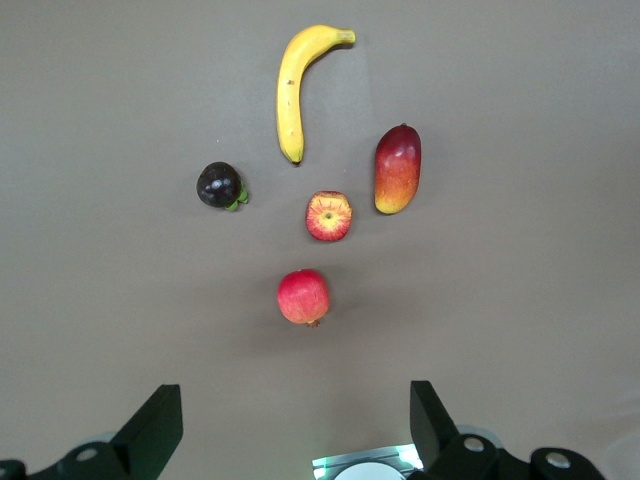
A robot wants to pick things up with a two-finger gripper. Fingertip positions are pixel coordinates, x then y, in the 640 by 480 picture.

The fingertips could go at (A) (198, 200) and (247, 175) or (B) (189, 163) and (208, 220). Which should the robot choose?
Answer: A

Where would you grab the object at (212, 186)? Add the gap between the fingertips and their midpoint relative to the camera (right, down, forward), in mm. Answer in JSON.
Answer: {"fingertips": [[212, 156], [231, 213]], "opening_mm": 83, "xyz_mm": [-142, -83, 543]}

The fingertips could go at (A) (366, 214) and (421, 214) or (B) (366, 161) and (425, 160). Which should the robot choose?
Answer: B

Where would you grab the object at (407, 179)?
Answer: [[367, 169], [424, 169]]

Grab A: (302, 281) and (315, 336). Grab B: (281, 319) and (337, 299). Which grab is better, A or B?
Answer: B

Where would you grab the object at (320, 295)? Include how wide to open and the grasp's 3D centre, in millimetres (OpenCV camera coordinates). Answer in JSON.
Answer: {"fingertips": [[272, 294], [333, 296]], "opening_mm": 90, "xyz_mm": [-29, 74, 569]}

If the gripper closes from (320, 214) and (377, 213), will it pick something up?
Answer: No

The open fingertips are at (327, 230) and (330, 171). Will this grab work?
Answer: No

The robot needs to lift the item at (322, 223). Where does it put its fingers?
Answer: [[299, 214], [356, 215]]

